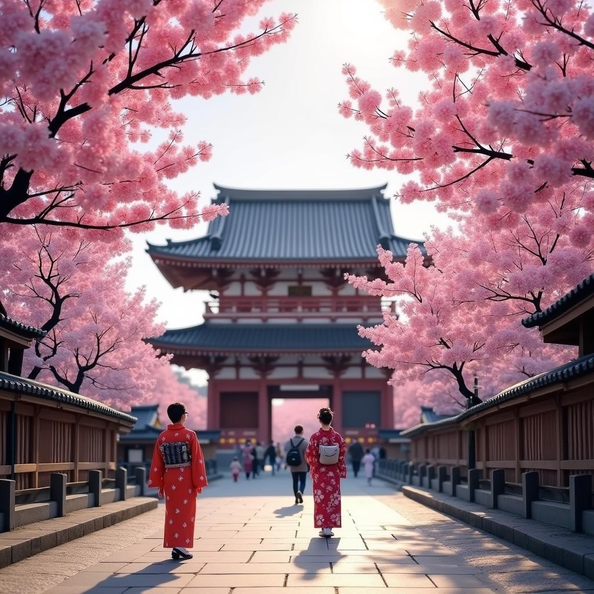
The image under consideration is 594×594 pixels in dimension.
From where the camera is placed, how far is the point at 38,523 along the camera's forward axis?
432 inches

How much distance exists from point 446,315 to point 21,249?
372 inches

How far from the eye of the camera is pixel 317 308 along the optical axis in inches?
1507

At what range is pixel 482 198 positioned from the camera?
8914 mm

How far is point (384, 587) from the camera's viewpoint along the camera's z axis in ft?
23.5

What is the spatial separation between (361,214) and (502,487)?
31283 millimetres

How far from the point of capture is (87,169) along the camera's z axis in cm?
819

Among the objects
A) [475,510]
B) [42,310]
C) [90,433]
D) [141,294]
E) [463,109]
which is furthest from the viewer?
[141,294]

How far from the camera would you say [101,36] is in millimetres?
7016

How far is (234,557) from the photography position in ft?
30.0

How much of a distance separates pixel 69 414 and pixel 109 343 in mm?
9854

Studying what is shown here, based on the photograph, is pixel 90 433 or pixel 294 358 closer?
pixel 90 433

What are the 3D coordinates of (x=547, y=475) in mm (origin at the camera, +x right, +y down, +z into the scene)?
(3442, 2447, 11555)

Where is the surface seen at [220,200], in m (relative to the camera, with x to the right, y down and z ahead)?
(-4.11, -5.17, 45.38)

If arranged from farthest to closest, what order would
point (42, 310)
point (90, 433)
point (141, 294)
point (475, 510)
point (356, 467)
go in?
point (356, 467)
point (141, 294)
point (42, 310)
point (90, 433)
point (475, 510)

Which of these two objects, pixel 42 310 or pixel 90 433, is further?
pixel 42 310

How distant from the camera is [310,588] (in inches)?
279

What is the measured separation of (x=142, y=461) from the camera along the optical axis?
29.9m

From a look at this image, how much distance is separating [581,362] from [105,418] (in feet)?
30.5

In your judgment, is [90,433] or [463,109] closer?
[463,109]

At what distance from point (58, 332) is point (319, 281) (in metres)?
18.8

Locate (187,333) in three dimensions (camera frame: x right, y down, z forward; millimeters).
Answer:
(-4804, 1618, 37000)

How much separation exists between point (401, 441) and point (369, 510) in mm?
19616
